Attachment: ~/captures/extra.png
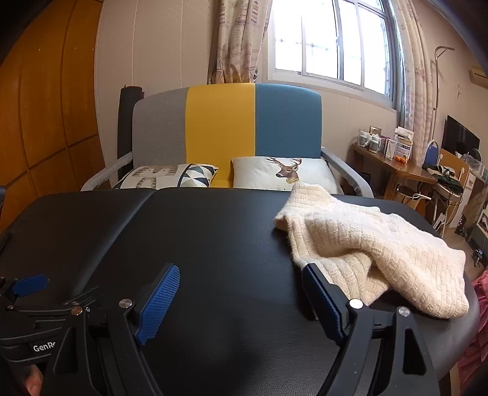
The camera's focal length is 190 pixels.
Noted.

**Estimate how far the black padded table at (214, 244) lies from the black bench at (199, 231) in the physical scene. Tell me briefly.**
Somewhere around 4.9 cm.

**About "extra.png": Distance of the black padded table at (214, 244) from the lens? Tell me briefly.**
Around 33.6 cm.

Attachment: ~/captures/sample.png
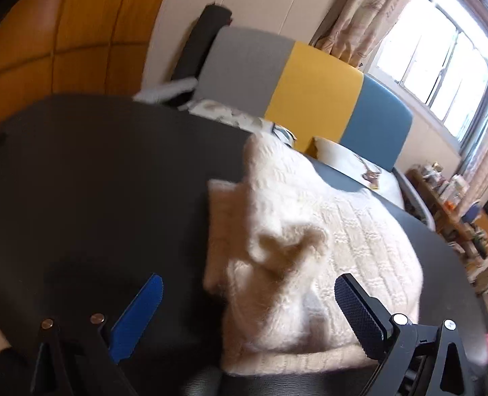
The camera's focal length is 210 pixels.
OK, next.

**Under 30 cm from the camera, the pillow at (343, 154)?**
nope

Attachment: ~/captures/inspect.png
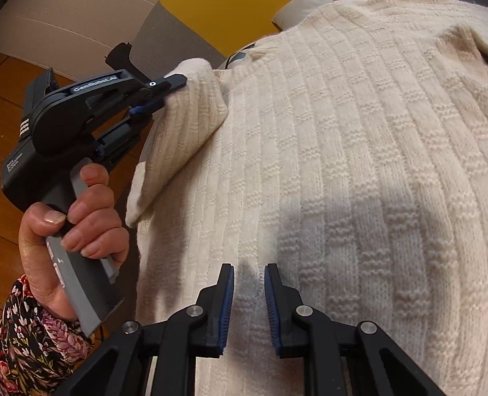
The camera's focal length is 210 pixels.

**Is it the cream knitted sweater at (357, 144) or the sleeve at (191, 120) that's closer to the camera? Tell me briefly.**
The nearer one is the cream knitted sweater.

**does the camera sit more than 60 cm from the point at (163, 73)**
yep

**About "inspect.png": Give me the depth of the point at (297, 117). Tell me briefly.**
Approximately 15.5 cm.

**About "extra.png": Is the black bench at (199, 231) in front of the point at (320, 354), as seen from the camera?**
nope

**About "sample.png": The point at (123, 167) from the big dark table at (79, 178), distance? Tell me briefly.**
About 6.9 cm apart.

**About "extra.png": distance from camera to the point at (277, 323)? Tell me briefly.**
Depth: 20.5 cm.

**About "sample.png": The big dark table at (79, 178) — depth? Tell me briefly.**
It's about 22.1 cm away.

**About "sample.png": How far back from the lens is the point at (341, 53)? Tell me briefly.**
It's about 81.6 cm away.

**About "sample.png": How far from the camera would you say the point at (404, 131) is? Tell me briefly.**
Roughly 83.9 cm.

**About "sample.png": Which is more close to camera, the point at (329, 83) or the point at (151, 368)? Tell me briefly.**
That's the point at (151, 368).

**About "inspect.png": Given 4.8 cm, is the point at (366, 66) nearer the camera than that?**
nope

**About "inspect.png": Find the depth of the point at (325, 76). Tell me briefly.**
Around 14.4 cm.

